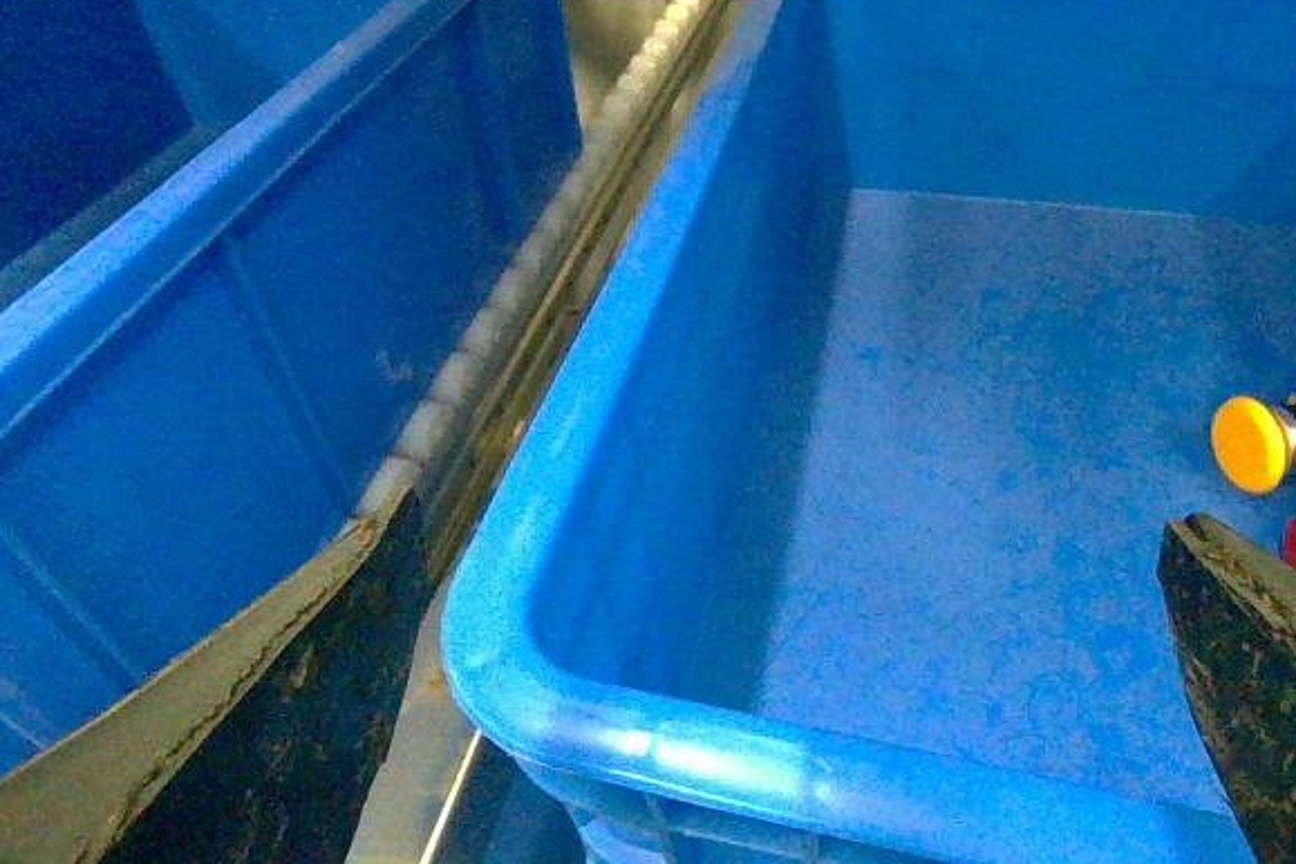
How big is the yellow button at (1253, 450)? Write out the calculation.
Physical size ≈ 3.7 cm
Edges: (1224, 406), (1276, 484)
Size in the image = √((1276 - 1224)² + (484 - 406)²) = 94 px
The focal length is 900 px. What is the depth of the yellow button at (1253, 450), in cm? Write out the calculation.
Distance = focal length × physical size / size in the image = 900 × 3.7 / 94 = 35.4 cm
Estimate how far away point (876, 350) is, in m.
0.46
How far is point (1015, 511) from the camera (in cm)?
37.5
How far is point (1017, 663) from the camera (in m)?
0.32
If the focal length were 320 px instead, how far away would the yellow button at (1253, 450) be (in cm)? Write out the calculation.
Distance = focal length × physical size / size in the image = 320 × 3.7 / 94 = 12.6 cm
